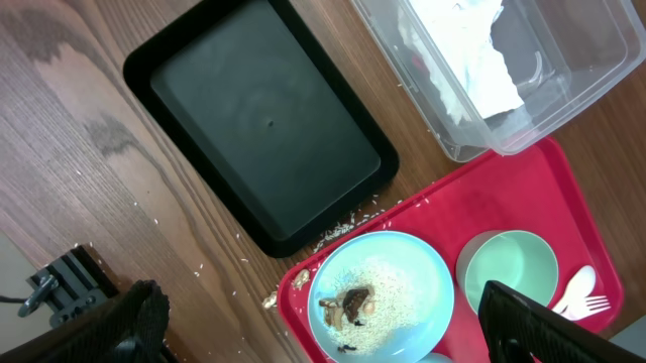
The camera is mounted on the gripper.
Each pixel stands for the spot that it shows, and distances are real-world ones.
The vector from the spot at pixel column 341, row 203 to the spot at pixel column 360, row 273 has a length of 9.4 cm.
Looking through the camera, the spot at pixel column 615, row 249 is about 45.7 cm away.
The depth of the spot at pixel column 360, row 273 is 41.7 cm.
